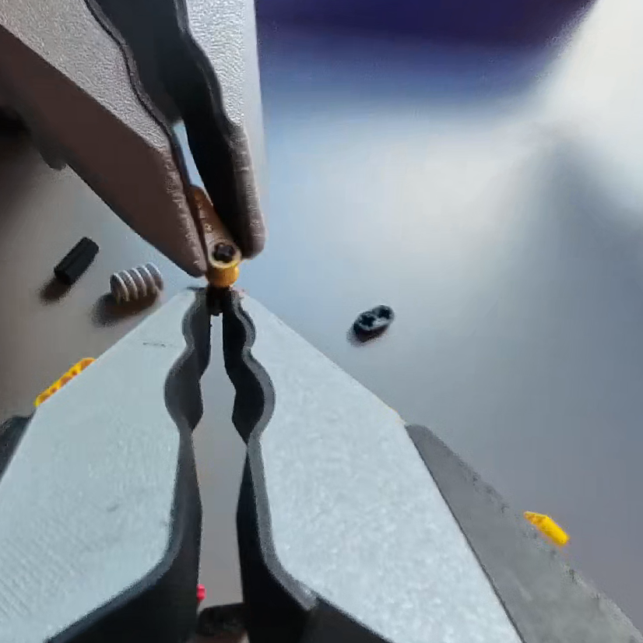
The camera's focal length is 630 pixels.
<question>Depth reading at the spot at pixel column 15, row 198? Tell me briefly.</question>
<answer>It's about 0.206 m away.</answer>
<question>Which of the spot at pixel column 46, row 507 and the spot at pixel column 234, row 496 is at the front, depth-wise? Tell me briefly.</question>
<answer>The spot at pixel column 46, row 507.</answer>
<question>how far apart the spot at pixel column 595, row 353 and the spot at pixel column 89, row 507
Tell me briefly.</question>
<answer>0.226 m</answer>
